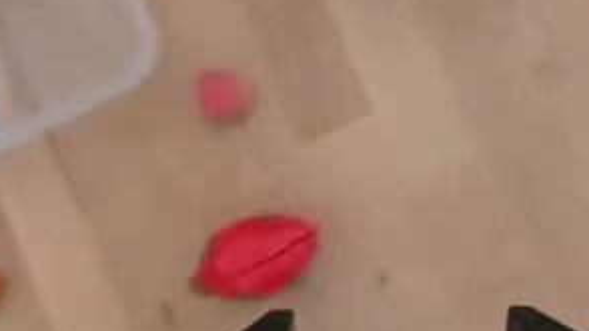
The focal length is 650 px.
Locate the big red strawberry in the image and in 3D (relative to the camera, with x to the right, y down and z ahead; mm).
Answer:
[257, 253], at (-19, 47, 344)

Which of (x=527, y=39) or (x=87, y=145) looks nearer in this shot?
(x=527, y=39)

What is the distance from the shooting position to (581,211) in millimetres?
361

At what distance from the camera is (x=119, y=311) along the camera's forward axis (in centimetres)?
39.6

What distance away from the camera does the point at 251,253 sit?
344mm

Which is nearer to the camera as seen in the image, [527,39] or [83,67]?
[527,39]

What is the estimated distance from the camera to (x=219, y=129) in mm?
393

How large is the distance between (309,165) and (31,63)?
183 millimetres

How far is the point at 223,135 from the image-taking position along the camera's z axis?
39.3 cm

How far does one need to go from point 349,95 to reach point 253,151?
0.066 metres

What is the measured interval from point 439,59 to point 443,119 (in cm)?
3.5

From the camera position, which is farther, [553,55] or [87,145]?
[87,145]

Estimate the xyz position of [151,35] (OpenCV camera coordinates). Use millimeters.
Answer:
(-74, -67, 352)

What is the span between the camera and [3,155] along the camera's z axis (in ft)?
1.347

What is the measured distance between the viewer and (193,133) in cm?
39.5

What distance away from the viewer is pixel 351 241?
0.379m

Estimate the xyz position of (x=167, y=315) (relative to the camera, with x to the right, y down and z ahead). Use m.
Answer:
(-0.077, 0.092, 0.392)

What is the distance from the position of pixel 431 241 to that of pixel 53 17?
0.266 m
